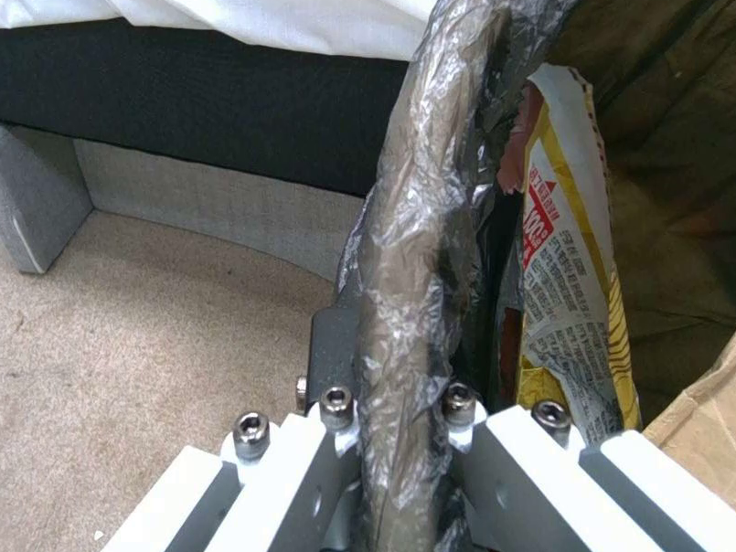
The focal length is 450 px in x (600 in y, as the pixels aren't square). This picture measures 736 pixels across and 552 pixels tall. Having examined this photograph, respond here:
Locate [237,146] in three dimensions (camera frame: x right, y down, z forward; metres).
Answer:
(-0.136, -0.101, 0.451)

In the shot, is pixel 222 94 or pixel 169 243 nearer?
pixel 222 94

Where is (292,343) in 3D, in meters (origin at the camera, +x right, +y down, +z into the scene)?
(-0.095, 0.063, 0.553)

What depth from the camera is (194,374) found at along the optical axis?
517 mm

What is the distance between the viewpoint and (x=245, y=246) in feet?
2.04

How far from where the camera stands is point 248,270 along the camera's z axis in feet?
1.98

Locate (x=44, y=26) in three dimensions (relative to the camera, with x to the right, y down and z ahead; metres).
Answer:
(-0.330, -0.191, 0.424)

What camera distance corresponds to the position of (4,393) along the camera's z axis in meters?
0.47

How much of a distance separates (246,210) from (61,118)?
22.6 centimetres

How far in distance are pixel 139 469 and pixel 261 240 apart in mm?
262

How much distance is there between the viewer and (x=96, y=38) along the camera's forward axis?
41.8cm

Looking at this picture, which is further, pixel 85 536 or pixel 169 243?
pixel 169 243

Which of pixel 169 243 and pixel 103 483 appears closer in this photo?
pixel 103 483

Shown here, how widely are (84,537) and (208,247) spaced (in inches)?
12.00

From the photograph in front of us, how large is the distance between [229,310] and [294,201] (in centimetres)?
13.5

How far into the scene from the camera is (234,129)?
17.43 inches

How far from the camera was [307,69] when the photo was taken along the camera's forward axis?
39.9 centimetres

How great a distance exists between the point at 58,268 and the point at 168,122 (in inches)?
10.35

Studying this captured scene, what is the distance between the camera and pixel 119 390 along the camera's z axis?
1.611 feet

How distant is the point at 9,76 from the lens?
46.3 cm

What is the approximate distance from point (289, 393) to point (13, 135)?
0.41 meters
